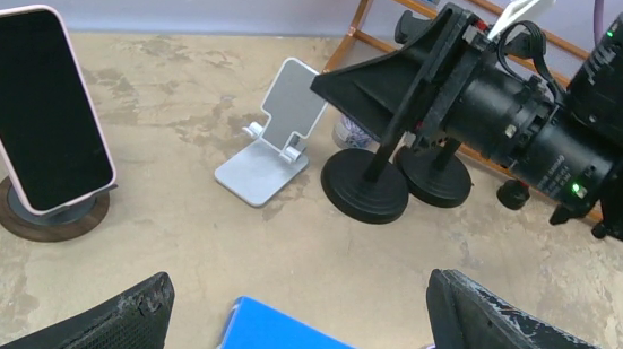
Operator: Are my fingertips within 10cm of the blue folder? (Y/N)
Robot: N.
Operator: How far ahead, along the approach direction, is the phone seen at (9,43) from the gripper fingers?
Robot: The phone seen at (9,43): 23.1cm.
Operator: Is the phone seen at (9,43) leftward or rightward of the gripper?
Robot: Left, as far as I can tell.
